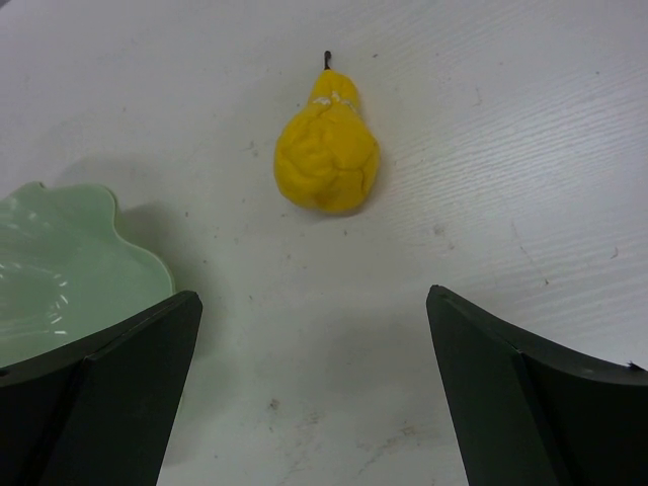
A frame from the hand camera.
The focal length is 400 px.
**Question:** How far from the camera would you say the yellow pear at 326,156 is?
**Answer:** It's 208 millimeters away.

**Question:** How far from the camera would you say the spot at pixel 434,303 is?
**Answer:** It's 138 millimeters away.

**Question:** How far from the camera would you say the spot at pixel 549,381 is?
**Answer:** It's 67 millimeters away.

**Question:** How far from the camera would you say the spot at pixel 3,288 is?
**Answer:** It's 325 millimeters away.

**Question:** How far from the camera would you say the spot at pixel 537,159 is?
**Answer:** It's 226 millimeters away.

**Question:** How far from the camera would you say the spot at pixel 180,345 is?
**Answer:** It's 130 millimeters away.

